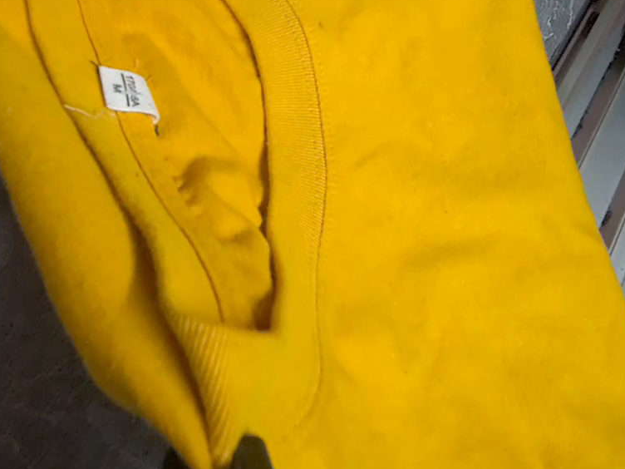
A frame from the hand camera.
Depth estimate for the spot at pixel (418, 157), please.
approximately 0.206 meters
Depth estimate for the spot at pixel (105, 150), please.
approximately 0.128 meters
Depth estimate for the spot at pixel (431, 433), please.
approximately 0.194 meters
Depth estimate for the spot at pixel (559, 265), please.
approximately 0.233 meters
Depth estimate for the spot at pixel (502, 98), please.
approximately 0.232 meters
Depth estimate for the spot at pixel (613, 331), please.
approximately 0.242 meters
